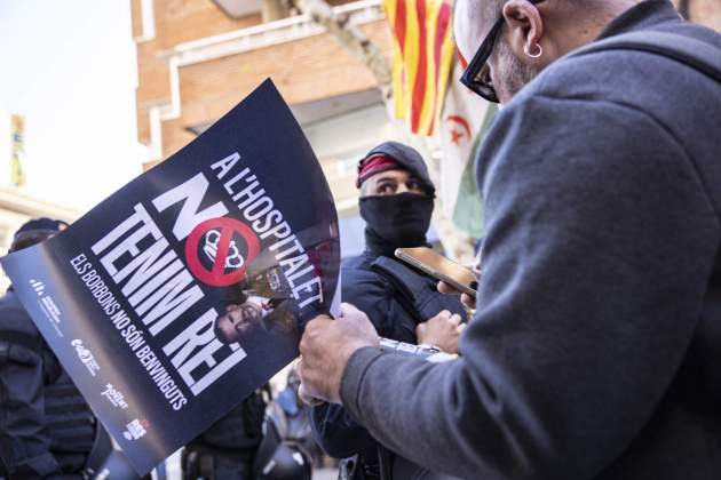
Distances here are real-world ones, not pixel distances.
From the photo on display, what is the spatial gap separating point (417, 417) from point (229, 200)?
62 centimetres

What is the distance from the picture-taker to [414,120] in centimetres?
738

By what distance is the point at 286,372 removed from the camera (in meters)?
16.6

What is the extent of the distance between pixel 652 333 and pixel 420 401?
297 millimetres

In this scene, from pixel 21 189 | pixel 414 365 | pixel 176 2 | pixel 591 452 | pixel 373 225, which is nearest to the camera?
pixel 591 452

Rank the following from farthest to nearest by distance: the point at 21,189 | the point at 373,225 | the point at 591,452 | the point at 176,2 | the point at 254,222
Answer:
1. the point at 176,2
2. the point at 21,189
3. the point at 373,225
4. the point at 254,222
5. the point at 591,452

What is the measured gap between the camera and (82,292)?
1673 millimetres

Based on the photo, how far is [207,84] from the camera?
19.5m

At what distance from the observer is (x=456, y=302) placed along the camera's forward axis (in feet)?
9.49

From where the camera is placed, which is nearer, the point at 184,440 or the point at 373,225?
the point at 184,440

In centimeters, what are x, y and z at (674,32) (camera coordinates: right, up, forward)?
(44, 29, 123)

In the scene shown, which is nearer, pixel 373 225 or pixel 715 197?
pixel 715 197

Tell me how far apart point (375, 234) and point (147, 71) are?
21.5 metres

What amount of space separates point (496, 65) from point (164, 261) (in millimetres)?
685

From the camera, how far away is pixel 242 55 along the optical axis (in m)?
19.3

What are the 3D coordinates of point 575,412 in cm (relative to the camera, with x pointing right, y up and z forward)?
(24, -19, 98)

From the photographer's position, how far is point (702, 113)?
1070 mm

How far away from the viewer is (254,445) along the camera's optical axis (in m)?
5.61

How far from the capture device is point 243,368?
1623 mm

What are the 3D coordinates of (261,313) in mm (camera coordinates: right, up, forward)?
(-178, -133, 1595)

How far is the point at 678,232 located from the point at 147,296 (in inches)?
38.7

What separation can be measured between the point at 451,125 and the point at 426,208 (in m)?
4.03
